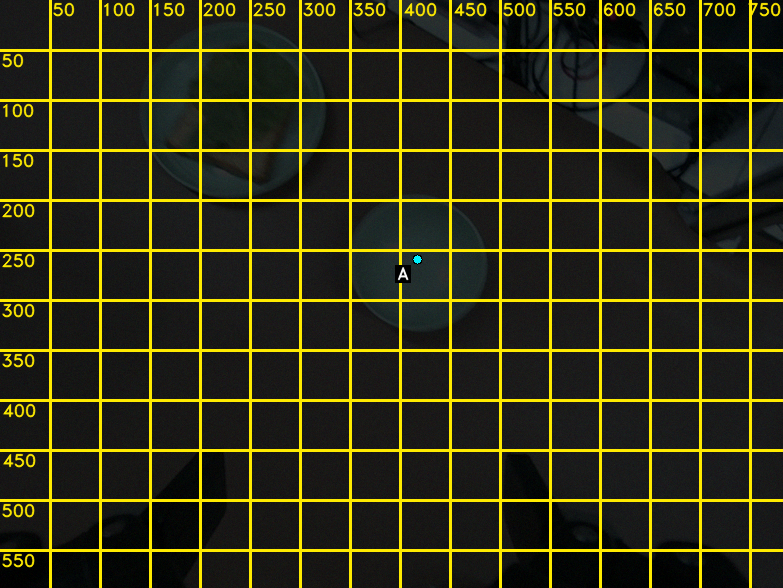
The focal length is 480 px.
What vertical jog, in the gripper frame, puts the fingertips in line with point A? up by 7.3cm
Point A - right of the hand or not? yes
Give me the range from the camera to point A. 51.4cm
